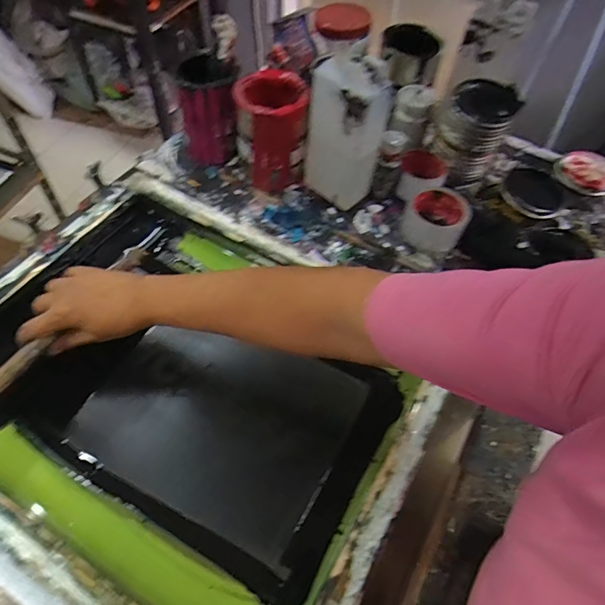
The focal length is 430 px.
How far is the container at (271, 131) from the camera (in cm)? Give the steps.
Opposite edges: (271, 68), (271, 194)
True size ≈ 20.0 cm
Size in pixels = 194 - 68 = 126 px
Depth = focal length × true size / size in pixels = 430 × 20.0 / 126 = 68.3 cm
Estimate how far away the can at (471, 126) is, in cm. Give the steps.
Opposite edges: (509, 84), (451, 187)
True size ≈ 19.1 cm
Size in pixels = √((509 - 451)² + (187 - 84)²) = 118 px
Depth = focal length × true size / size in pixels = 430 × 19.1 / 118 = 69.6 cm
